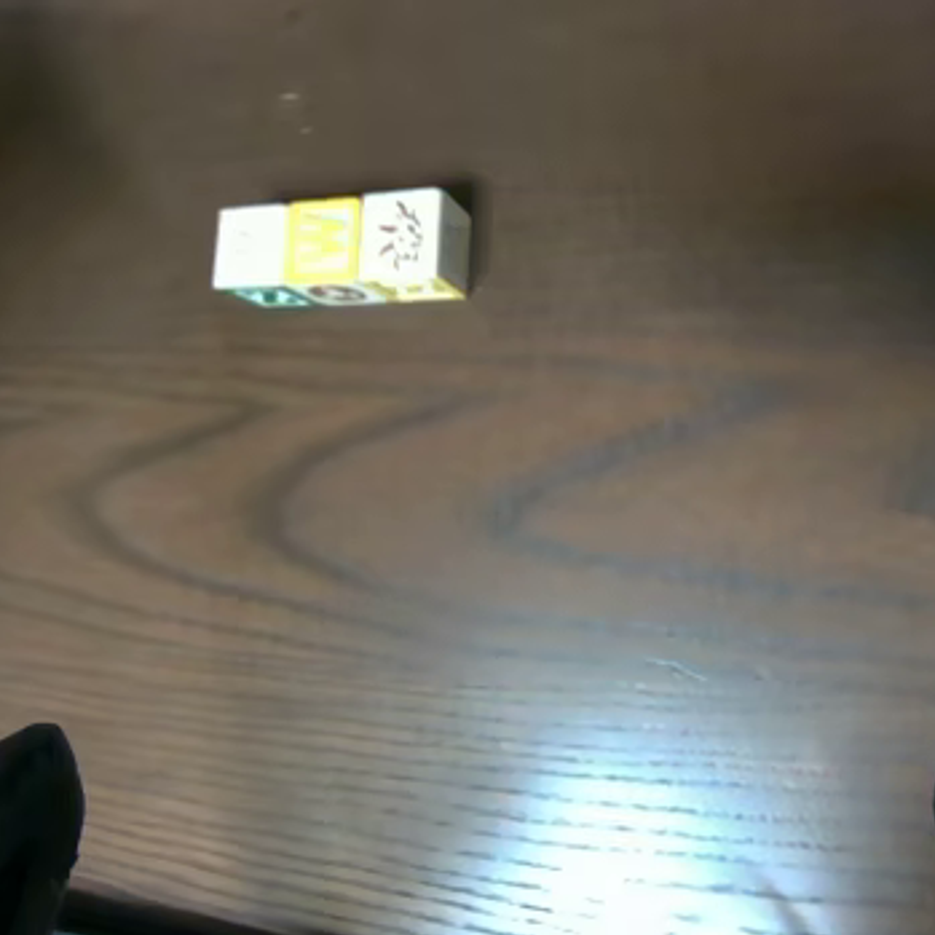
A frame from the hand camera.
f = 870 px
Prompt: Does a 2.1 centimeters opening suffice to grasp the block near column 419, row 229 across its width?
Response: no

Prompt: How far off is the block near column 419, row 229 from whoever took this picture? A rough figure will do.
Response: 29 centimeters

